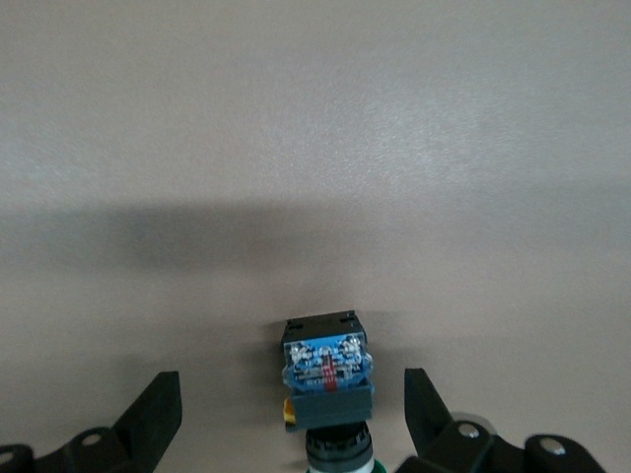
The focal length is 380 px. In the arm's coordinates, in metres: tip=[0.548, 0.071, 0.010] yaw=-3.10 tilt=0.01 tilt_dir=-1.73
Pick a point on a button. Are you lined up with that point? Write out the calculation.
Button: at (326, 380)
Where the gripper would land: (292, 376)
Offset right in the image ≈ 0.013 m
Offset up in the image ≈ 0.008 m
Image right, in the arm's axes = (cos(yaw), sin(yaw)) = (cos(-3.10), sin(-3.10)) = (-0.999, -0.042)
Image up, in the arm's axes = (-sin(yaw), cos(yaw)) = (0.042, -0.999)
Move = offset right × image right + offset up × image up = 0.013 × (-0.999, -0.042) + 0.008 × (0.042, -0.999) = (-0.013, -0.009) m
New position = tip + move = (0.548, 0.071) + (-0.013, -0.009) = (0.535, 0.062) m
Length of the move = √((-0.013)² + (-0.009)²) = 0.016 m
Lined up (within 0.02 m)? 0.016 < 0.02, so yes
